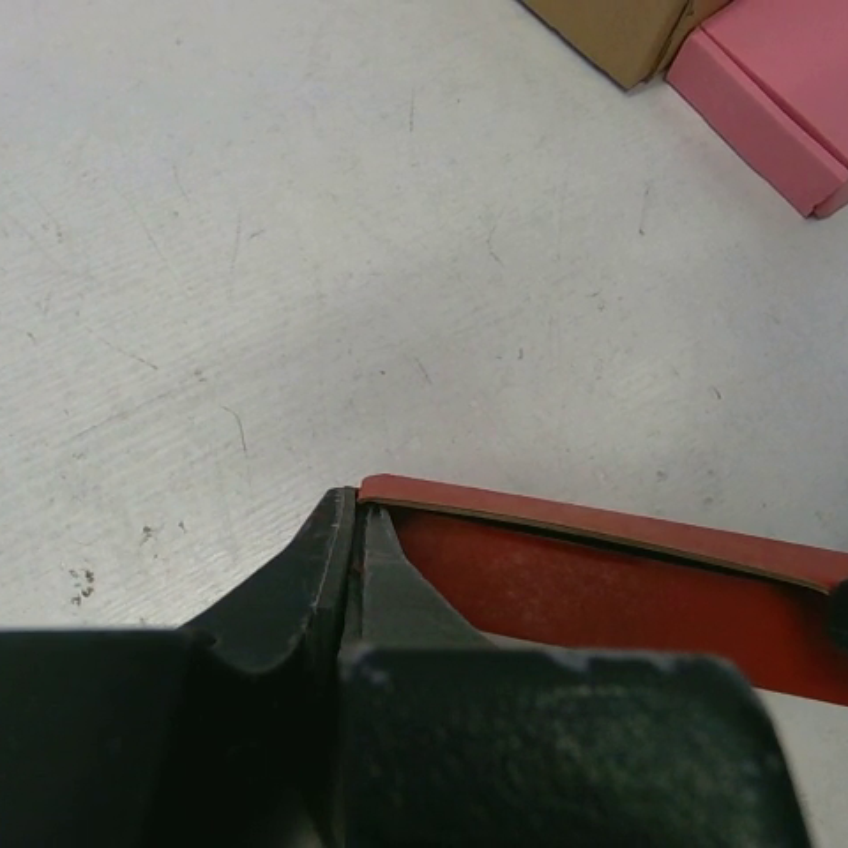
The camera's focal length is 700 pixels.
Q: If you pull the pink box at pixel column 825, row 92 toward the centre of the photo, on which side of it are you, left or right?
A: Left
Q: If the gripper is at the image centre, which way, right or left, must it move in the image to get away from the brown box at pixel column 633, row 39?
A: Left
